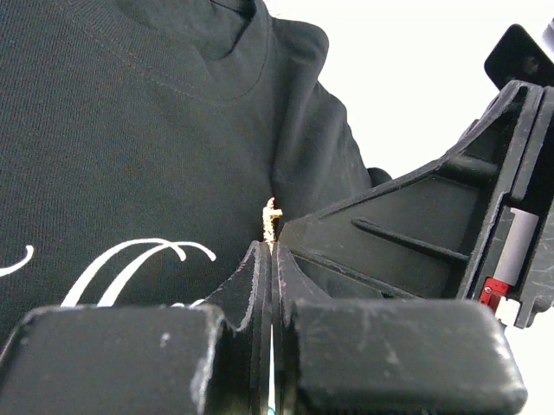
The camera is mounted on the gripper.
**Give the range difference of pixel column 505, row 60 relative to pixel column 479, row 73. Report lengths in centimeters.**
-14.1 centimetres

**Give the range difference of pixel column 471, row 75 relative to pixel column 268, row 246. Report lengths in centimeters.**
17.5 centimetres

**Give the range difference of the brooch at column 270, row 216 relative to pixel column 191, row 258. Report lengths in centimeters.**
4.4 centimetres

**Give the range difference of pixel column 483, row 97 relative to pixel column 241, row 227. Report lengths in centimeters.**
17.2 centimetres

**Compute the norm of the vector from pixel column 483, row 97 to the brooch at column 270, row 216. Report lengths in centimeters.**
28.1 centimetres

